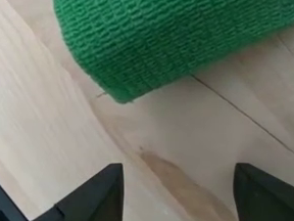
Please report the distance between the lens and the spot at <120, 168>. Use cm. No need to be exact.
10
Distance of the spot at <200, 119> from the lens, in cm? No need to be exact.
11
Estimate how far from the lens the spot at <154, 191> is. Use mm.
118
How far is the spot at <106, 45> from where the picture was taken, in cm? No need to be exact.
7
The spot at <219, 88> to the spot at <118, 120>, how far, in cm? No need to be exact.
4
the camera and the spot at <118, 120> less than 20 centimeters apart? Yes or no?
Yes
